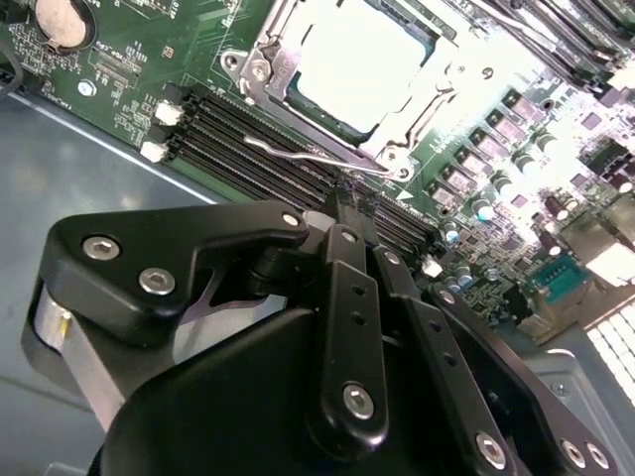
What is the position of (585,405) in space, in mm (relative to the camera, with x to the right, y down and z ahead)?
(117, 73, 169)

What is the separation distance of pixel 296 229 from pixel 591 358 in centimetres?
16.9

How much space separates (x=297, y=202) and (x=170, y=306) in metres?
0.139

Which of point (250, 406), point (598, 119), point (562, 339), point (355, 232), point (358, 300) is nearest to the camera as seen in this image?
point (250, 406)

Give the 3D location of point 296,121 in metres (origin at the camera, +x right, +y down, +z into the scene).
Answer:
(-0.009, -0.052, 0.180)

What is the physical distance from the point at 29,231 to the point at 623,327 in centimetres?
32.0

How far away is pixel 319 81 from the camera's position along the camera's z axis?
16.4 centimetres

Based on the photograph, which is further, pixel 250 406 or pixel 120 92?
pixel 120 92

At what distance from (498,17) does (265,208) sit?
12.3 cm

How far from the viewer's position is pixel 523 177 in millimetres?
187

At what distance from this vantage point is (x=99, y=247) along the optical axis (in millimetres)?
73

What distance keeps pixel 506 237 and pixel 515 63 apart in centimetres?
8.9

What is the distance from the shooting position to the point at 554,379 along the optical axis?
0.180 metres

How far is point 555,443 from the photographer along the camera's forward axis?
0.077 metres

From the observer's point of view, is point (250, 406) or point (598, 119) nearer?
point (250, 406)

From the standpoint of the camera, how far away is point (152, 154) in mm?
176

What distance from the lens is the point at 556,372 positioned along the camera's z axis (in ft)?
0.601

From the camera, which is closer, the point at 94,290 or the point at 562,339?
the point at 94,290

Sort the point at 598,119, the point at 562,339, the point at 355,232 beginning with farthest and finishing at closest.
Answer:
the point at 562,339
the point at 598,119
the point at 355,232

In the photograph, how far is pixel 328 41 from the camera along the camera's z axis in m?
0.155

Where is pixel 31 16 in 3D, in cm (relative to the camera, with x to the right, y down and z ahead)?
(-12.0, -9.3, 16.5)

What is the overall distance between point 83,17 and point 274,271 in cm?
14.0

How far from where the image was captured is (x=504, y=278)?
22.6 cm
